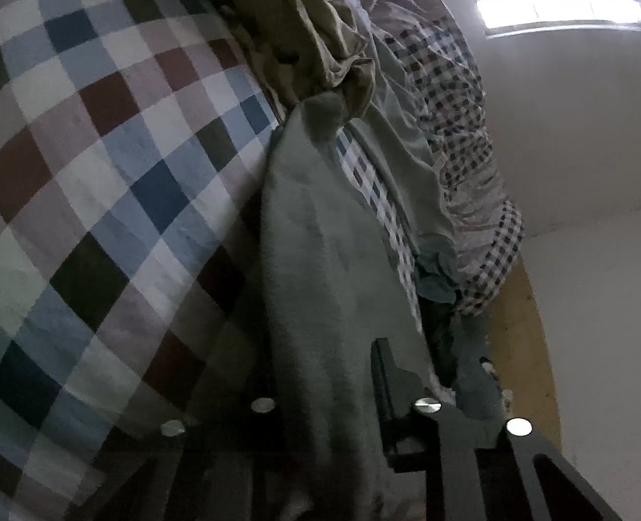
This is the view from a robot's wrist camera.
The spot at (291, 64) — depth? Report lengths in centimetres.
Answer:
Estimated at 21.8 cm.
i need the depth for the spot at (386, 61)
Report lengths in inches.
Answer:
20.6 in, roughly.
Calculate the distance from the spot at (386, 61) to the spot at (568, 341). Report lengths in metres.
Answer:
Approximately 1.321 m.
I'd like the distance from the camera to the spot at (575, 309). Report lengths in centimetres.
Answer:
The depth is 105.7 cm.
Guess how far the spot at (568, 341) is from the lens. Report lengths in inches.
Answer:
38.9 in.
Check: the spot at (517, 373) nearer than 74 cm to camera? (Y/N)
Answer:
N.
